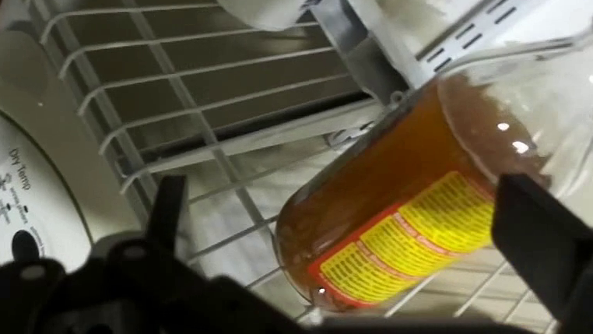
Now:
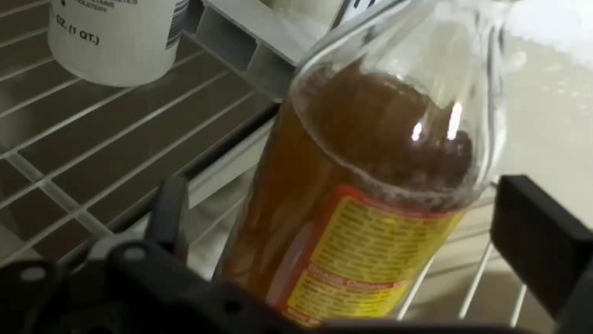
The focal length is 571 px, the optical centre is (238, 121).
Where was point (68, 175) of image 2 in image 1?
[191, 78]
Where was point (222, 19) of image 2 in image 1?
[345, 4]
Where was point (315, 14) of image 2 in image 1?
[416, 30]
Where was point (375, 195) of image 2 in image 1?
[478, 178]
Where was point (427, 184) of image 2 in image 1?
hidden
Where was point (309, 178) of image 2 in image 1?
[429, 148]
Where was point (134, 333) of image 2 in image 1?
on the gripper
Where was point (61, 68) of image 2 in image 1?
out of view
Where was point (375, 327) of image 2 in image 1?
on the gripper
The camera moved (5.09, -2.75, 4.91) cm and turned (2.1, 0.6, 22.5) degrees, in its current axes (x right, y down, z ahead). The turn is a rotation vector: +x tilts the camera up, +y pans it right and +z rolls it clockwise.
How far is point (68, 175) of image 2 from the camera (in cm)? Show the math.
Match in image 1: (191, 78)
Lens distortion: small
Without the rotation = (191, 78) rotated by (-2.1, -0.6, -22.5) degrees = (176, 121)
Shift in x = 176 − 68 = 108 px
Pixels from centre = 176 − 238 = -62 px
Depth = (focal length × move right − pixels from centre × move ahead) ÷ shift = (571 × 5.09 − (-62) × 4.91) ÷ 108 = (2906.39 − (-304.42)) ÷ 108 = 3210.81 ÷ 108 = 29.7 cm
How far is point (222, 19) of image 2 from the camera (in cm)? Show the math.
Match in image 1: (345, 4)
Lens distortion: small
Without the rotation = (345, 4) rotated by (-2.1, -0.6, -22.5) degrees = (290, -5)
Shift in x = 290 − 222 = 68 px
Pixels from centre = 290 − 238 = 52 px
Depth = (focal length × move right − pixels from centre × move ahead) ÷ shift = (571 × 5.09 − 52 × 4.91) ÷ 68 = (2906.39 − 255.32) ÷ 68 = 2651.07 ÷ 68 = 39.0 cm
